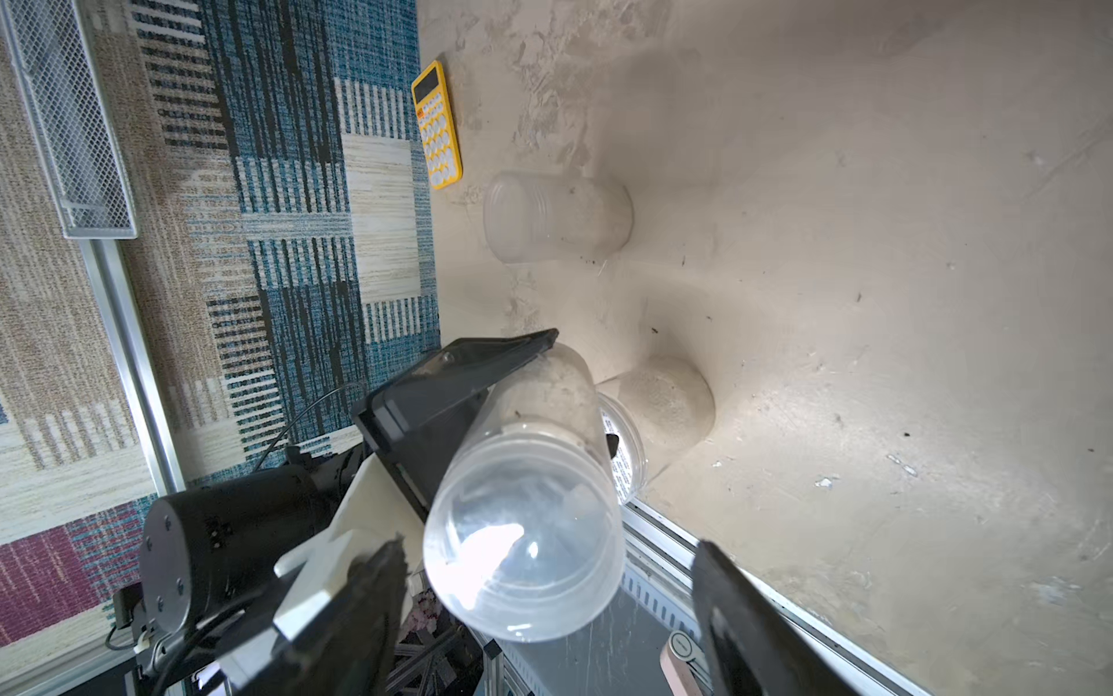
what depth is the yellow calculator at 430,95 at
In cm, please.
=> 54.3 centimeters
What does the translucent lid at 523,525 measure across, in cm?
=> 5.4 centimeters
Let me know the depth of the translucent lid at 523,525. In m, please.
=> 0.106 meters
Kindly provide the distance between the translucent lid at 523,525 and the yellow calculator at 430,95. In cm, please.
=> 59.4 centimeters
